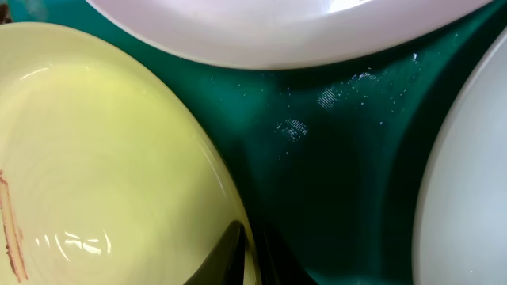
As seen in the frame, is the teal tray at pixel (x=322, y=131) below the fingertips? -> no
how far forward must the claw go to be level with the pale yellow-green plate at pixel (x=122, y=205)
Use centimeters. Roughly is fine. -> 2 cm
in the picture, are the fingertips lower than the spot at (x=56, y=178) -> yes
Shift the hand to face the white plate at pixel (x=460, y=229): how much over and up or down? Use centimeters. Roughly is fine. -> right by 6 cm / up by 2 cm
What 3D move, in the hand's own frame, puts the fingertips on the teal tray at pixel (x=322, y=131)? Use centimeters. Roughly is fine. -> right by 2 cm / up by 4 cm / forward by 1 cm
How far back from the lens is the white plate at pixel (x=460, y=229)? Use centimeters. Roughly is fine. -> 7 cm
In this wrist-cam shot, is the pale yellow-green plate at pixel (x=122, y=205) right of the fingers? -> no
